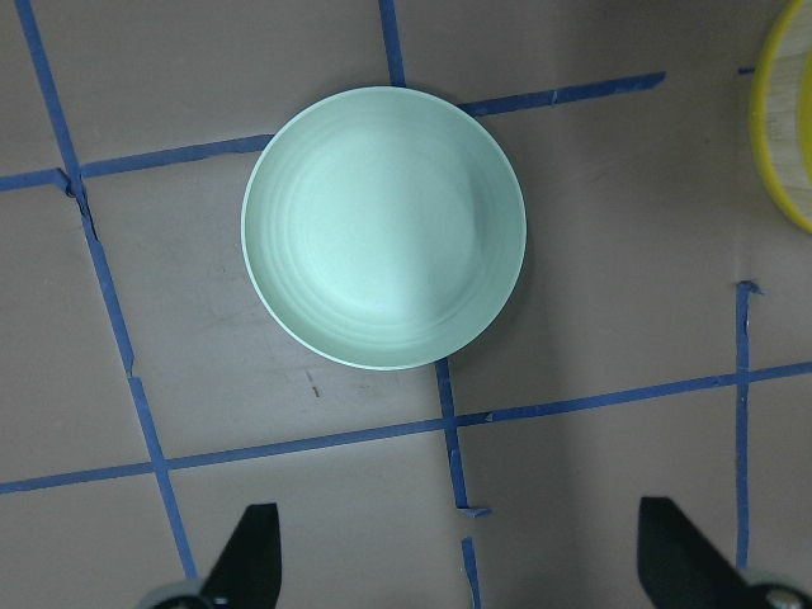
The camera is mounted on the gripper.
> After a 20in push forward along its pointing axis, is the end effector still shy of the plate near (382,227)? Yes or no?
No
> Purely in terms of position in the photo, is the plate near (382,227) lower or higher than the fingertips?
Higher
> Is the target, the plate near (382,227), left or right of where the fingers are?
Left
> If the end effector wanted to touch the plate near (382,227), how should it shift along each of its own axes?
1.4in to the left, 3.3in up, 11.1in forward
